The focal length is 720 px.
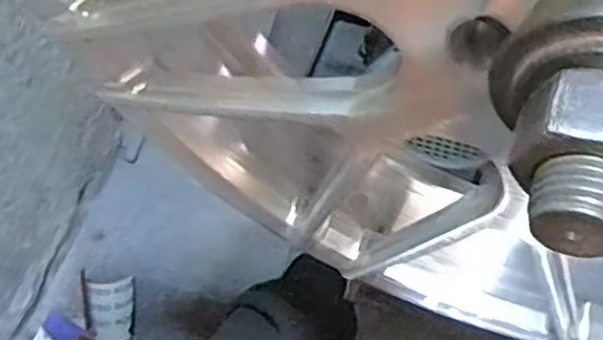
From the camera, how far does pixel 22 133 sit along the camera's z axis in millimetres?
830

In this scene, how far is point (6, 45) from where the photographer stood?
30.28 inches

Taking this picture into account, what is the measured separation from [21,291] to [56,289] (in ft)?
0.224

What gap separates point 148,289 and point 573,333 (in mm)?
613

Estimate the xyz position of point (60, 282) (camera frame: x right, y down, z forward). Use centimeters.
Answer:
(-31.0, 14.8, 96.1)

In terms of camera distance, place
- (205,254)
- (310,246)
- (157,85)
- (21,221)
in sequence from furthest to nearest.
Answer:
(205,254) > (21,221) > (310,246) > (157,85)

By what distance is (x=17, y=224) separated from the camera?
0.862m

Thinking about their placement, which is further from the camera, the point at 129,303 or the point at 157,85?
the point at 129,303

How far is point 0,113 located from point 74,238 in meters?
0.247

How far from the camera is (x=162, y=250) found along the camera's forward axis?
97.8cm

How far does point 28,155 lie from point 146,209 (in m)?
0.199

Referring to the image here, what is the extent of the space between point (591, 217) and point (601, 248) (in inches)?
0.54

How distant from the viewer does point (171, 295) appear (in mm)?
944

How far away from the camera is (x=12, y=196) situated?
840mm

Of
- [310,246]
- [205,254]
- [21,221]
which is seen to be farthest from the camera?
[205,254]

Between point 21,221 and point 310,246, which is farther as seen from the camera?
point 21,221

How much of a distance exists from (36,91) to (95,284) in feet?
0.841

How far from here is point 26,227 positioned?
2.885ft

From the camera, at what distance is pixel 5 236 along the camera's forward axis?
84.6 cm

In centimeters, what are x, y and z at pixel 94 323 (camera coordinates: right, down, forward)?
(-25.6, 19.2, 91.4)

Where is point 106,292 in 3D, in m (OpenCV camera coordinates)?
(-0.247, 0.157, 0.939)

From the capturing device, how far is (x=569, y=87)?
0.251m

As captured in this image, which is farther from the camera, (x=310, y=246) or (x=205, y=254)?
(x=205, y=254)
